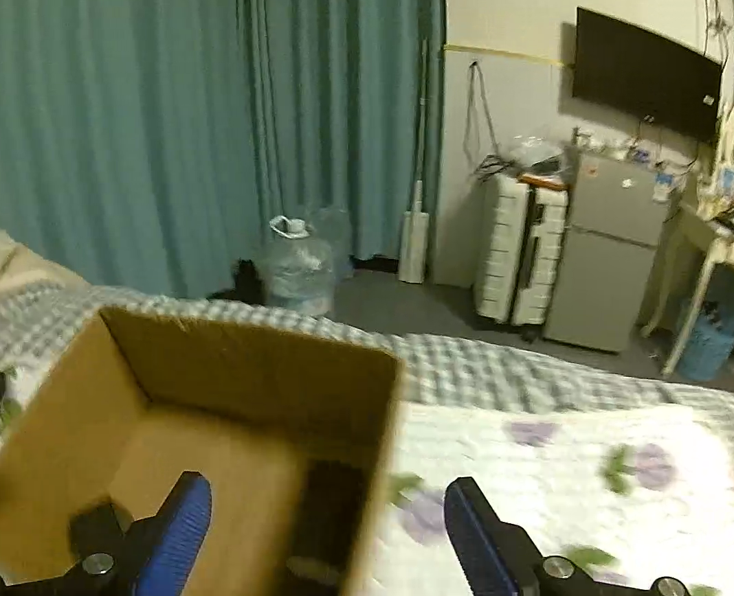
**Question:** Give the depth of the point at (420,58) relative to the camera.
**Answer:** 5.7 ft.

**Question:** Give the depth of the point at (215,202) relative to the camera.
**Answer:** 5.8 ft.

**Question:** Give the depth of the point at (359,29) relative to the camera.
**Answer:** 5.5 ft.

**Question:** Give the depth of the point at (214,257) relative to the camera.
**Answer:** 6.0 ft.

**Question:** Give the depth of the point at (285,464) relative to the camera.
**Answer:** 0.9 ft.

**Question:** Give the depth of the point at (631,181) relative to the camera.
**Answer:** 4.3 ft.

